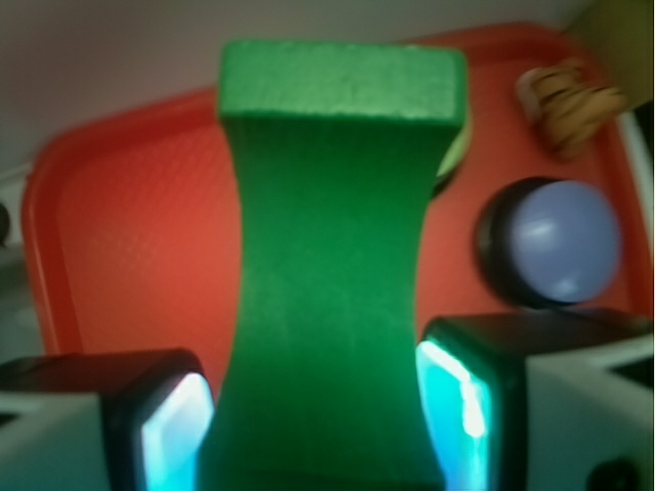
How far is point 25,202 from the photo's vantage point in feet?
0.700

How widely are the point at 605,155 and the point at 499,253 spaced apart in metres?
0.121

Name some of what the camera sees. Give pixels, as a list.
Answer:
- green block [334, 277]

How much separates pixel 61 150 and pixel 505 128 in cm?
30.6

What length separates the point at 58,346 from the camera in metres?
0.210

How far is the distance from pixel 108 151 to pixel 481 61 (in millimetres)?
269

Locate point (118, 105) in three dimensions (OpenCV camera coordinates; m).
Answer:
(-0.132, -0.099, 0.222)

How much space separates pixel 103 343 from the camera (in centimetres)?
21.7

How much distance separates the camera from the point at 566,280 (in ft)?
0.631

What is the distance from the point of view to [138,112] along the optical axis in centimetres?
22.5

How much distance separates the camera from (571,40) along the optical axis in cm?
22.1

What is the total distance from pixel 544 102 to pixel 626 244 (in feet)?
0.381

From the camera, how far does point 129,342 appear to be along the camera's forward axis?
0.711 feet

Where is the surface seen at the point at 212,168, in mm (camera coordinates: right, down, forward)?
(-66, -55, 224)

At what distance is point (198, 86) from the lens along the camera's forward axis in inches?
9.02
